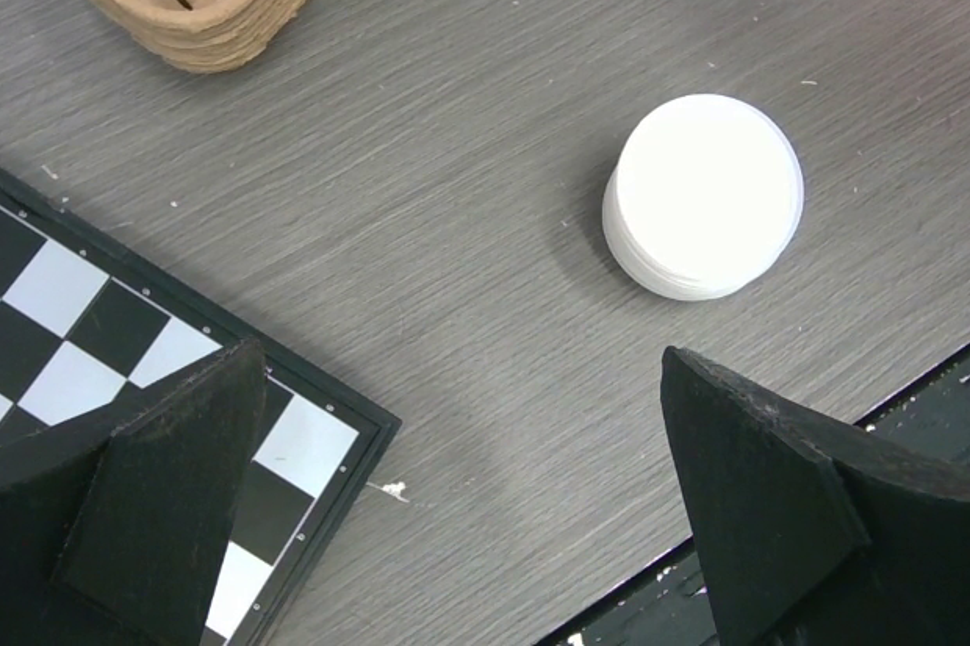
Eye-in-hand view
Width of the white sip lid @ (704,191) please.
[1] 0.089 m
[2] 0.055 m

1

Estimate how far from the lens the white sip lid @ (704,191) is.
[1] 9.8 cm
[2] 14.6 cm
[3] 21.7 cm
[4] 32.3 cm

4

